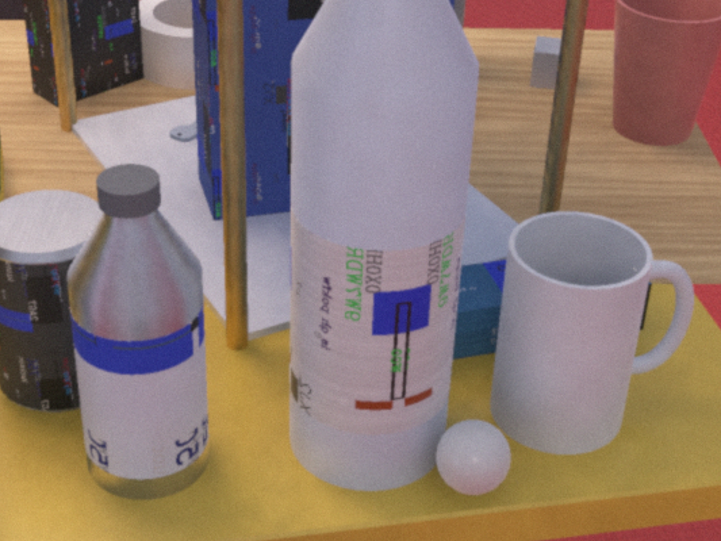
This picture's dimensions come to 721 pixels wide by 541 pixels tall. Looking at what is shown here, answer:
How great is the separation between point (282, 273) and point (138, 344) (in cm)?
23.8

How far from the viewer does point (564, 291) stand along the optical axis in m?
0.667

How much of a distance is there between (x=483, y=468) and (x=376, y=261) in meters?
0.135

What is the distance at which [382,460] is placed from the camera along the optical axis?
2.248 ft

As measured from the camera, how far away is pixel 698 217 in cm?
94.7

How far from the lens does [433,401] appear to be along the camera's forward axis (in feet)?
2.234

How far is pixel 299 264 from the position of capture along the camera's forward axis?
642 millimetres

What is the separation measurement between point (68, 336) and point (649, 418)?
338 millimetres

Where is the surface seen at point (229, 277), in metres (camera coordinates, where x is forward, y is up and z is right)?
(0.765, -0.004, -0.078)

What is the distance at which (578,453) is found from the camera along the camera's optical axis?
28.63 inches

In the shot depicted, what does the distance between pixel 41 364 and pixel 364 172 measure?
241 millimetres

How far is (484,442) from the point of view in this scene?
676 millimetres

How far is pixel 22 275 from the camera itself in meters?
0.683

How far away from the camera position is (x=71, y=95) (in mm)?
1006

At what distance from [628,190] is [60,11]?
1.477 ft

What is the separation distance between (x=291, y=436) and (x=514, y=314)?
0.141 m

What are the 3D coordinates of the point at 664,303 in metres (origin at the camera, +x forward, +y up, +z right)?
(0.853, -0.022, 0.201)

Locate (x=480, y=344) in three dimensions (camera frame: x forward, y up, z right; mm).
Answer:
(793, -45, 74)
